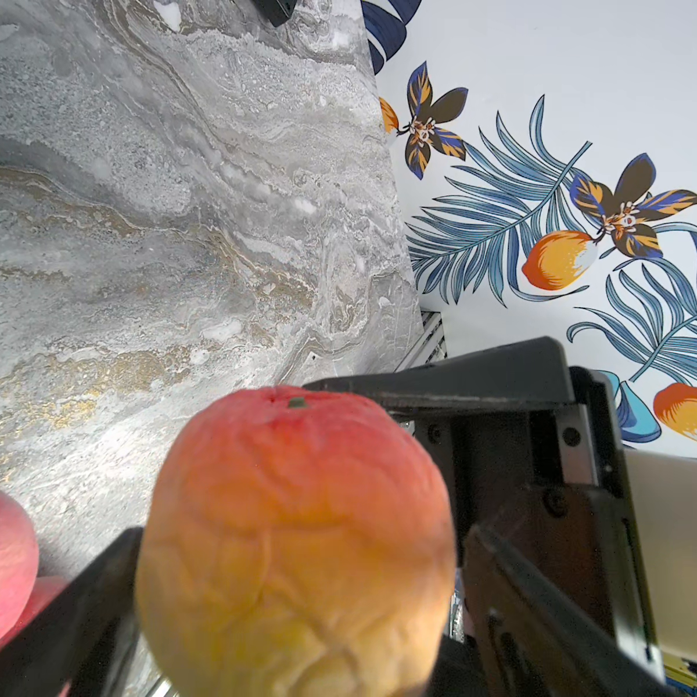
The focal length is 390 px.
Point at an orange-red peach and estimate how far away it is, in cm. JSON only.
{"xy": [293, 543], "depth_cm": 6.5}
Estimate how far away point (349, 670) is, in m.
0.061
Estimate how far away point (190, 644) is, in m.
0.065
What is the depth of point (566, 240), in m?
0.507
